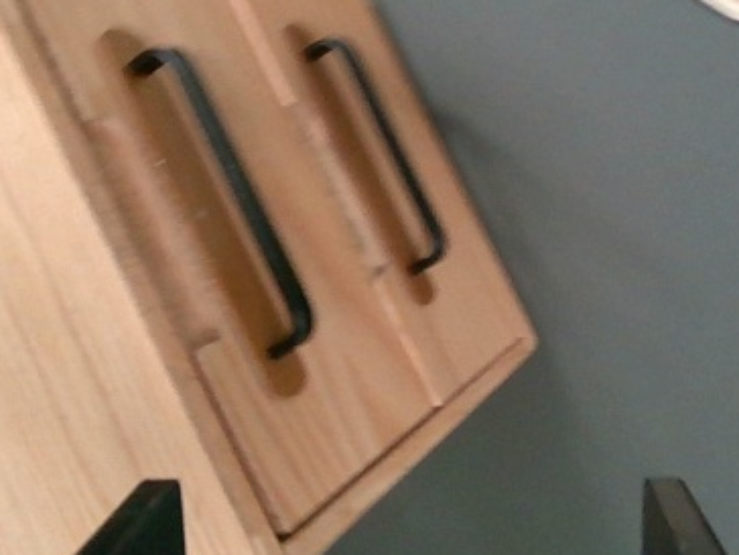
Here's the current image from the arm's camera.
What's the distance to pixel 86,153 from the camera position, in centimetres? The camera sees pixel 86,153 at a depth of 35.8 centimeters.
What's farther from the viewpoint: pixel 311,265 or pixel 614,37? As for pixel 311,265 and pixel 614,37, the farther away is pixel 614,37.
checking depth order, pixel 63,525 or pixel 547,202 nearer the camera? Comparing pixel 63,525 with pixel 547,202, the nearer to the camera is pixel 63,525.
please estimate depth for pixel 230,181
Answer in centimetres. The camera is separated from pixel 230,181 by 40.2 centimeters.
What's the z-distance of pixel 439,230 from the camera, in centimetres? Along the camera's viewing axis, pixel 439,230 is 51.3 centimeters out.
